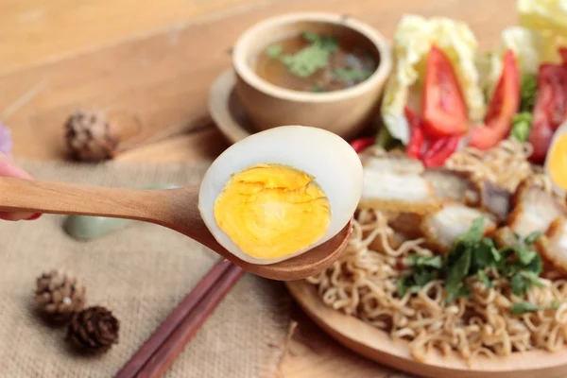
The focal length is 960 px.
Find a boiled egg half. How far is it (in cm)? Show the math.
Location: (280, 192)
Endpoints: (206, 222), (359, 162)
Apparent size = sqrt((359 - 206)**2 + (222 - 162)**2) = 164 px
Physical size ~ 6.2 cm
Depth = focal length * physical size / apparent size = 960 * 6.2 / 164 = 36.3 cm
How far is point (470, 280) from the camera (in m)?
0.428
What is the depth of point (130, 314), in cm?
43.4
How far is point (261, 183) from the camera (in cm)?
36.3
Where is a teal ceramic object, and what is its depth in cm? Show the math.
Location: (100, 222)
Endpoints: (69, 234), (178, 187)
Apparent size = sqrt((178 - 69)**2 + (234 - 187)**2) = 119 px
Physical size ~ 5.7 cm
Depth = focal length * physical size / apparent size = 960 * 5.7 / 119 = 46.0 cm
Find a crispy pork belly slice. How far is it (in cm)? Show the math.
Location: (397, 192)
Endpoints: (363, 186), (438, 200)
Apparent size = sqrt((438 - 363)**2 + (200 - 186)**2) = 76 px
Physical size ~ 3.5 cm
Depth = focal length * physical size / apparent size = 960 * 3.5 / 76 = 44.2 cm
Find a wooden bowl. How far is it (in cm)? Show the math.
Location: (306, 103)
Endpoints: (234, 69), (384, 84)
Apparent size = sqrt((384 - 234)**2 + (84 - 69)**2) = 151 px
Physical size ~ 7.5 cm
Depth = focal length * physical size / apparent size = 960 * 7.5 / 151 = 47.7 cm
